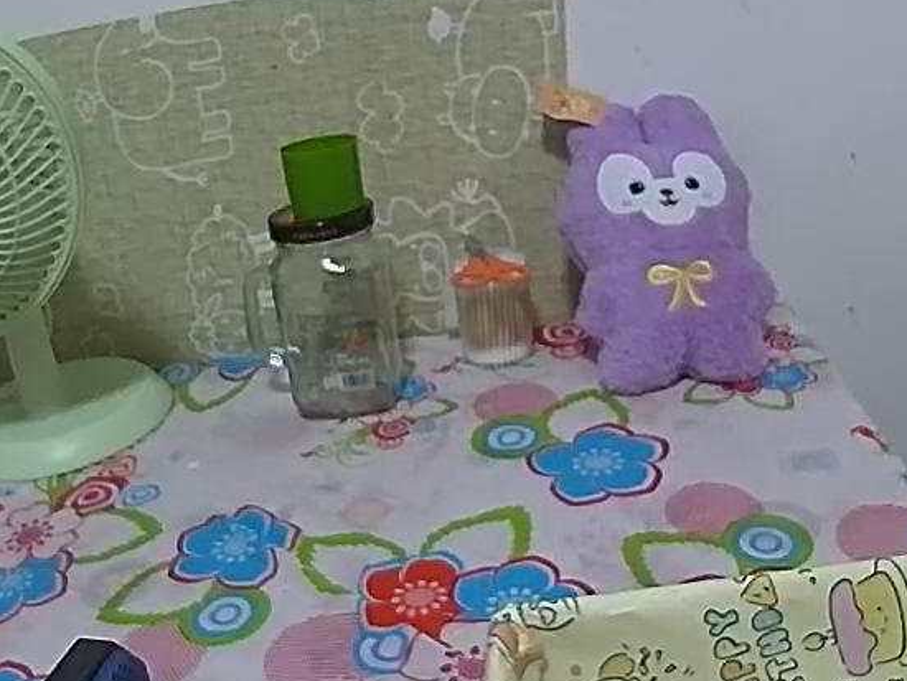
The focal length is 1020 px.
**Question:** Which object, the storage box seen at (822, 665) or the purple plush rabbit, has more distance to the camera?
A) the storage box
B) the purple plush rabbit
**Answer:** B)

**Question:** The purple plush rabbit less wide than 0.06 m?
A) No
B) Yes
**Answer:** A)

